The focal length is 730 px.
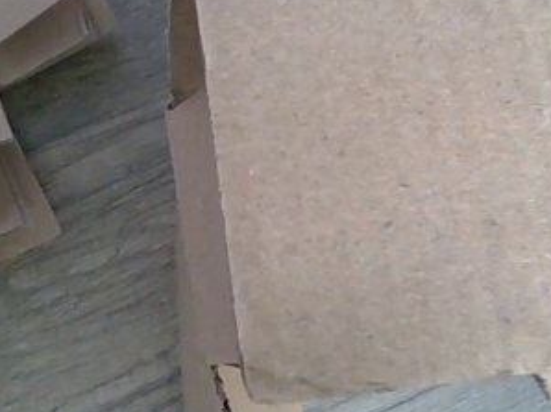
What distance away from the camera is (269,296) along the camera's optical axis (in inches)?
2.64

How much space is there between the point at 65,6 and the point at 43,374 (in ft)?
0.495

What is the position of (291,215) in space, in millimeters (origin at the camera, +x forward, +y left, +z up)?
(69, -1, -1)

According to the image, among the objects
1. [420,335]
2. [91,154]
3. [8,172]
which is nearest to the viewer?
[420,335]

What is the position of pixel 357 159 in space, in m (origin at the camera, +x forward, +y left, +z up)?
(0.072, -0.008, 0.004)

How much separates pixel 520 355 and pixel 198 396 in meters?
0.240

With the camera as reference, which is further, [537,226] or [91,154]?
[91,154]

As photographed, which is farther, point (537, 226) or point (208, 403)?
point (208, 403)

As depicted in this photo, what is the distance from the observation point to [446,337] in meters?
0.067

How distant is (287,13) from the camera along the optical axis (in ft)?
0.248

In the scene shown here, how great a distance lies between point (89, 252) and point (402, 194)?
0.249 m

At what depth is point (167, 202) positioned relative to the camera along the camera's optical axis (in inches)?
12.18

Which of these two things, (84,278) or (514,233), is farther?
(84,278)

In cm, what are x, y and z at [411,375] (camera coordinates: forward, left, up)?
(6.6, -1.2, -1.5)

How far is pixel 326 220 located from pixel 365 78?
0.016 meters

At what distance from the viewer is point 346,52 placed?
7.5 cm

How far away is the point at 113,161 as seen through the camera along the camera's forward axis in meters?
0.310

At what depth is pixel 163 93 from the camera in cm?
31.8

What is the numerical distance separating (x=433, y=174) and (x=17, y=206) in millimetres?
224

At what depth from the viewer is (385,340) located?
66mm

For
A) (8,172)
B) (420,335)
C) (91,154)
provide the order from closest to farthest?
(420,335) → (8,172) → (91,154)

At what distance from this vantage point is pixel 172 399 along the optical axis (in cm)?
29.5
